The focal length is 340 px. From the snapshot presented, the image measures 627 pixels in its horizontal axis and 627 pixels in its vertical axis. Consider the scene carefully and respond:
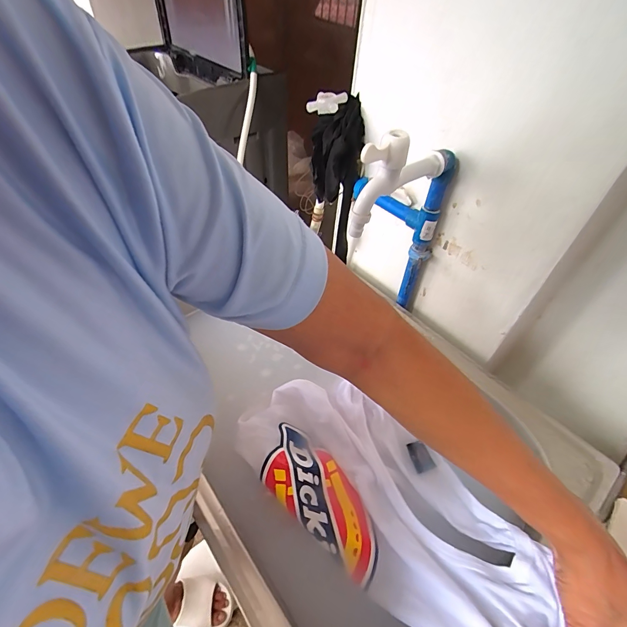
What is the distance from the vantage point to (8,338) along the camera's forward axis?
0.393 ft

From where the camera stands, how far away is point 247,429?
1.491 ft

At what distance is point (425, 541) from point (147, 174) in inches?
16.64

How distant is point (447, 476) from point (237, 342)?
0.359 metres

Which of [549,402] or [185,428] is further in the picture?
[549,402]

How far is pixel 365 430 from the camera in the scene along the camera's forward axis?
465 mm

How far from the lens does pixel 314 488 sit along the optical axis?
0.415 m

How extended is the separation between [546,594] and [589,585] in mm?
72

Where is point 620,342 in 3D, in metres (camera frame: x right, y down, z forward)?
(0.398, 0.037, 0.443)

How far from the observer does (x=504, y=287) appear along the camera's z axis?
0.438m

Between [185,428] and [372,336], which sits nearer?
[185,428]

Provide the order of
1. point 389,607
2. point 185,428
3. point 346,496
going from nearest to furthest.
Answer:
point 185,428
point 389,607
point 346,496

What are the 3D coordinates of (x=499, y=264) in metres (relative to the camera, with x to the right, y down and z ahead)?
(0.234, -0.062, 0.431)

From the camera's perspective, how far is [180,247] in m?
0.161

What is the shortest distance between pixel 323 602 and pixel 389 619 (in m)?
0.067

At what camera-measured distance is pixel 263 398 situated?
19.63 inches

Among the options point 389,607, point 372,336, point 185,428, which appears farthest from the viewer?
point 389,607

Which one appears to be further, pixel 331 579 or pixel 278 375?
pixel 278 375

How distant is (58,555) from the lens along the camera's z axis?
0.155m

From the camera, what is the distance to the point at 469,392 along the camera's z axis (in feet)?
0.878

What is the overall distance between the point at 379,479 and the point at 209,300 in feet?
1.126

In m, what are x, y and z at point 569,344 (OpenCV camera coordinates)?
(0.362, 0.044, 0.483)

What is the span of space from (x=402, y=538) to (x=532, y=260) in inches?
13.68
